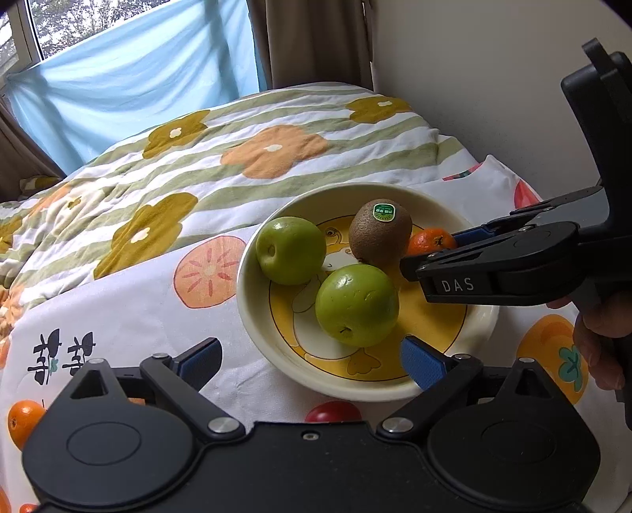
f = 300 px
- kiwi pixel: <380, 232>
